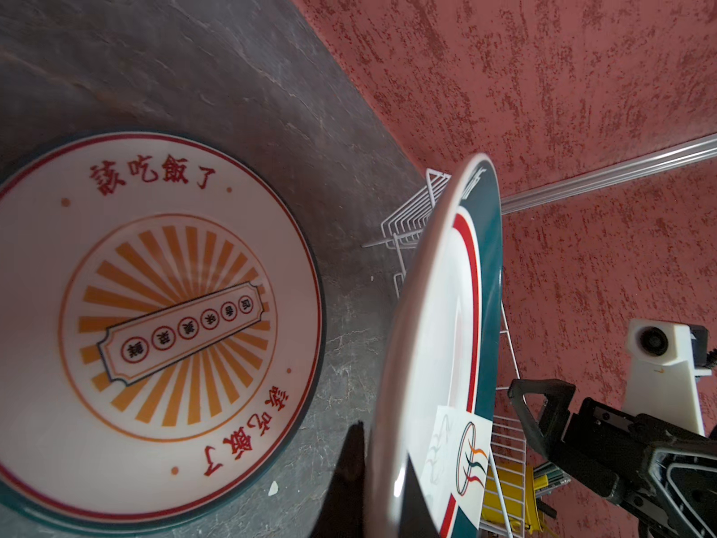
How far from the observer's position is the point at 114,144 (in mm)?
161

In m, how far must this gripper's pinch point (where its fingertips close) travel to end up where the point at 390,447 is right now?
0.031

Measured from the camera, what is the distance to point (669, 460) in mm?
160

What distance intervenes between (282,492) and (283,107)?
0.329 metres

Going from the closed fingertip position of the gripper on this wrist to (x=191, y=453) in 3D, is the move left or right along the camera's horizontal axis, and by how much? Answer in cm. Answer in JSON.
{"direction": "left", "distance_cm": 9.8}

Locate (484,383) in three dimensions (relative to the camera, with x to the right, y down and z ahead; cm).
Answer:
(9.3, 7.9, 21.8)

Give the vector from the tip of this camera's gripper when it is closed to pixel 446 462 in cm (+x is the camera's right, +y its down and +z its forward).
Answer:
(4.9, 5.8, 8.4)

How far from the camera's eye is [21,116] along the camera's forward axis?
6.12 inches

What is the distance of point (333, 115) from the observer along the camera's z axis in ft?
1.310

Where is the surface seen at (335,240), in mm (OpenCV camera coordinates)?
(-25, -31, 355)

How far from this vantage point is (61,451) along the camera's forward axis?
138 mm

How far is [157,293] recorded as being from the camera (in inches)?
7.12

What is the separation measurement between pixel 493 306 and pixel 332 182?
0.777ft

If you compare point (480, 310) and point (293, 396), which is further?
point (293, 396)

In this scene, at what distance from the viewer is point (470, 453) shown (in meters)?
0.196

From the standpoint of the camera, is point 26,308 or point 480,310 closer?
point 26,308

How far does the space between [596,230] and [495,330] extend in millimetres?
699

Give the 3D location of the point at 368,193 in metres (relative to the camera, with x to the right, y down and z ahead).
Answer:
(0.015, -0.104, 0.444)

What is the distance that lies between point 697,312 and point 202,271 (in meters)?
0.880

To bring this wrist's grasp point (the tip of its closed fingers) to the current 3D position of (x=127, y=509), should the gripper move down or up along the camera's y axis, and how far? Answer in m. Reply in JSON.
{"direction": "down", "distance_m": 0.053}

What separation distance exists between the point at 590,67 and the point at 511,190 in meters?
0.355

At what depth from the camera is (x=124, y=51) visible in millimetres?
199

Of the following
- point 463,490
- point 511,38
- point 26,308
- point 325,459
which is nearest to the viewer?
point 26,308

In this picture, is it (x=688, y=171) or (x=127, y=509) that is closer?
(x=127, y=509)

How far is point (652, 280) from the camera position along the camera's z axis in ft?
2.067

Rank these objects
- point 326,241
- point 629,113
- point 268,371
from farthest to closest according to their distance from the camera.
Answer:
point 629,113, point 326,241, point 268,371

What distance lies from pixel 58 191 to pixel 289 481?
23.1 cm
